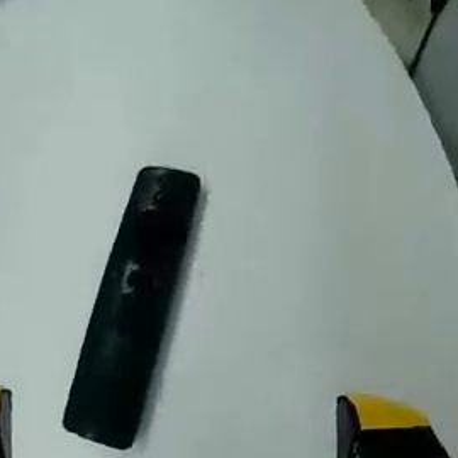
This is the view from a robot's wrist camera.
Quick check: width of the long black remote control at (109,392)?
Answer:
3.6 cm.
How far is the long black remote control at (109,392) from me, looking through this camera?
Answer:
15.3 cm.
